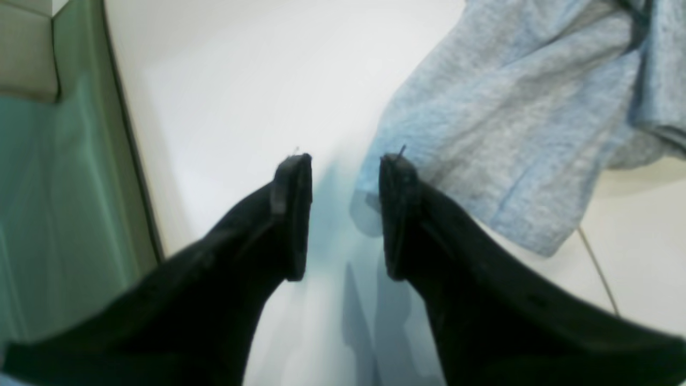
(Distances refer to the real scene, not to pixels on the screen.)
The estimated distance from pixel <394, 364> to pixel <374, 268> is 6.2 cm.
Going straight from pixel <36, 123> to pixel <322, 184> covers 32.9 cm.
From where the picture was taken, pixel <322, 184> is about 20.8 cm away.
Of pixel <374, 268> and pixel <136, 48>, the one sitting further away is pixel <136, 48>.
